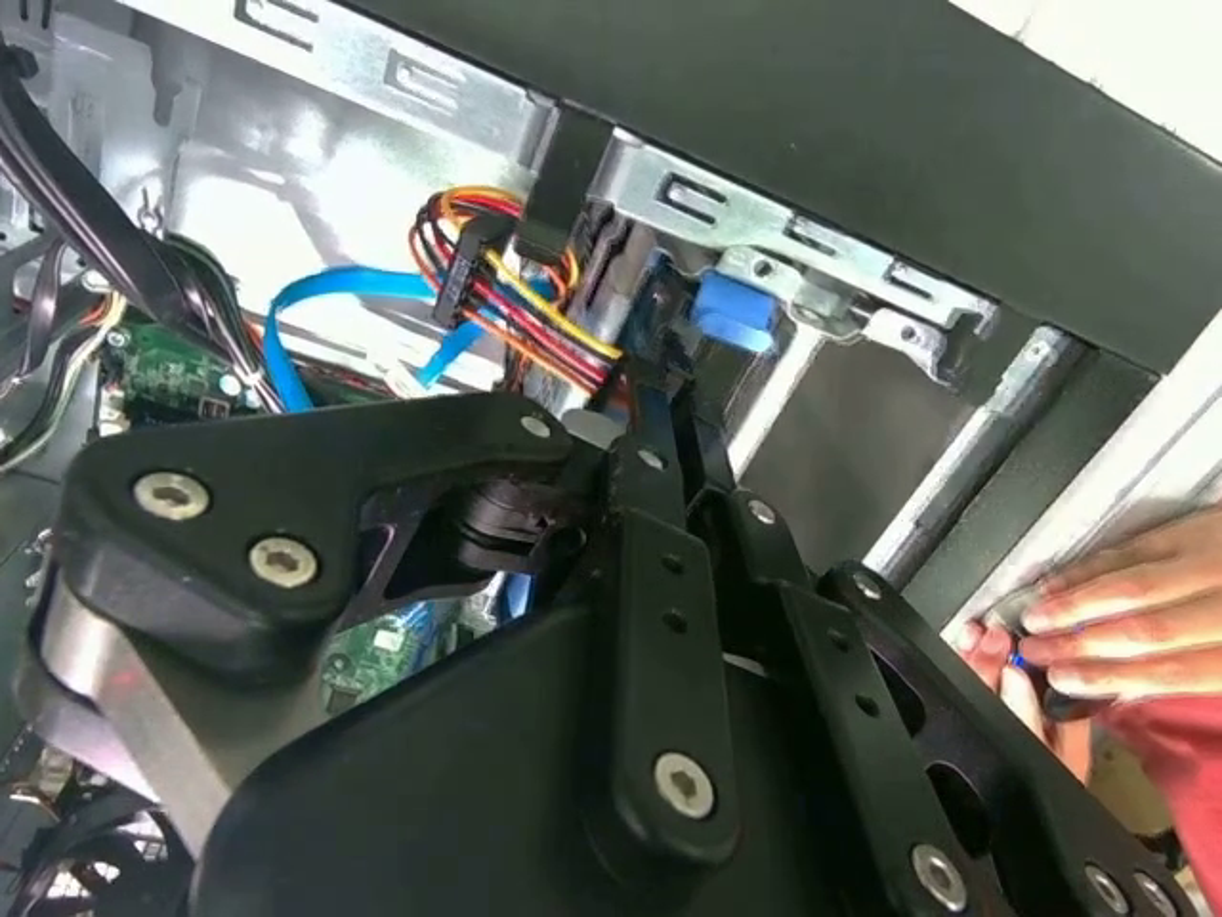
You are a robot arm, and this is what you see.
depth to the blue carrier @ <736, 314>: 6.0 in
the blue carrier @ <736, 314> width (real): 0.7 in
